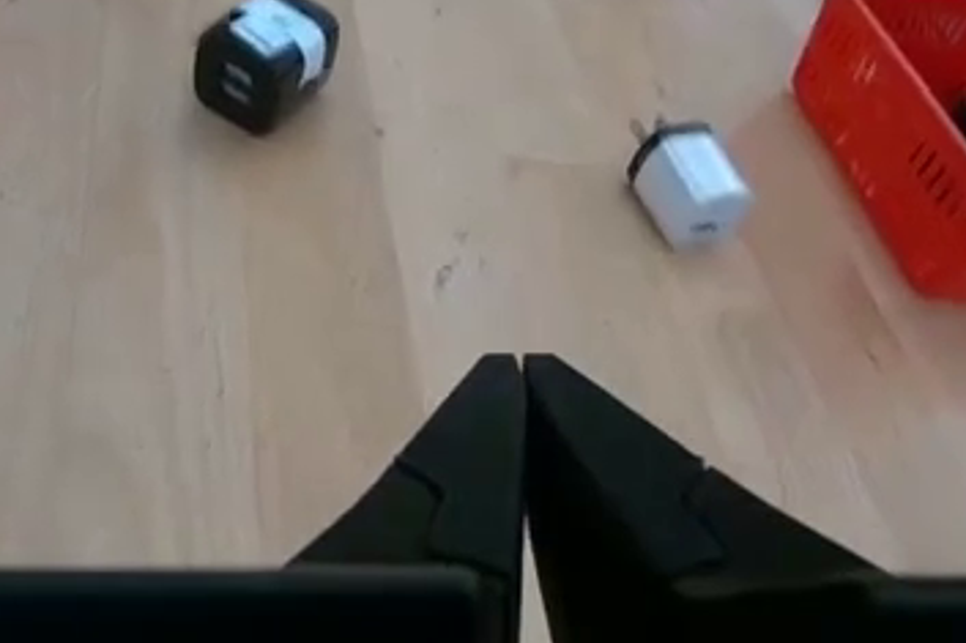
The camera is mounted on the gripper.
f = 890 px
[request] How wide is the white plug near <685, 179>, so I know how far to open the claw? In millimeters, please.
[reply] 32 mm
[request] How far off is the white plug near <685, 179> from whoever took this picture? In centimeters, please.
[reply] 30.7 cm
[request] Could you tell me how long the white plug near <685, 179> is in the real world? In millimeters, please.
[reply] 46 mm
